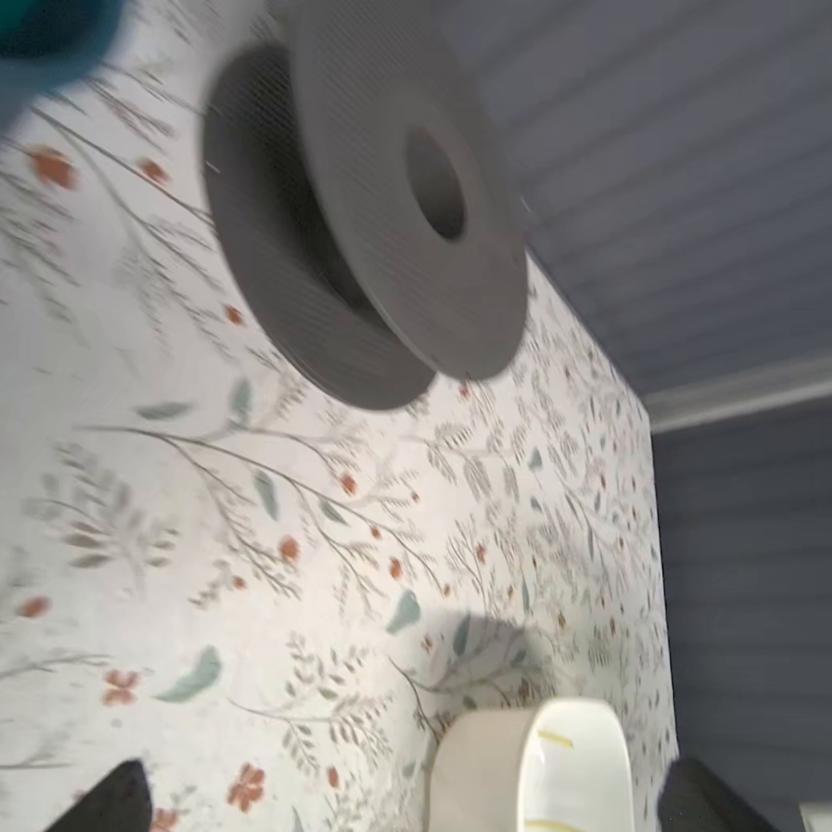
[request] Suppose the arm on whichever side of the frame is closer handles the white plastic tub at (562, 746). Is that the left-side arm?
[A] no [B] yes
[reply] A
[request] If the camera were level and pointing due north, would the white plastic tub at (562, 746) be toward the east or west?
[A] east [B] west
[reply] A
